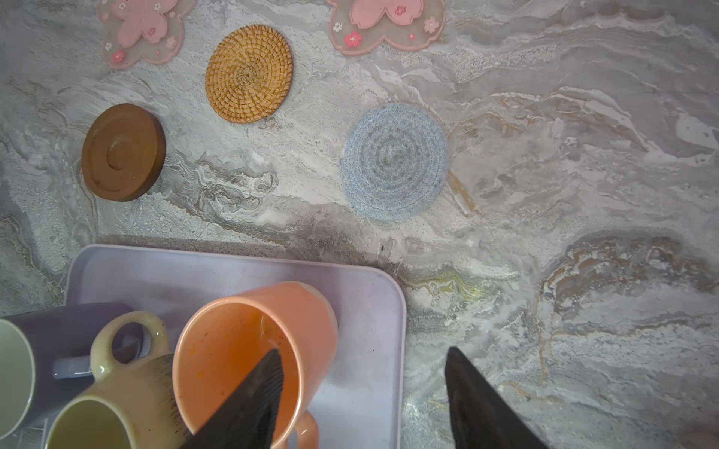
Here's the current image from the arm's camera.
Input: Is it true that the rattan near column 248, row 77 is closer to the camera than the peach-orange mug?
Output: No.
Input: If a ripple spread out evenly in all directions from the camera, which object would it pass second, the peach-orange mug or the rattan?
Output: The rattan.
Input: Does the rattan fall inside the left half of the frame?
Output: Yes.
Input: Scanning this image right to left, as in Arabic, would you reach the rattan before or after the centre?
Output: After.
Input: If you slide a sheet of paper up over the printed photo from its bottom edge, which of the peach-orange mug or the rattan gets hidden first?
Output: The peach-orange mug.
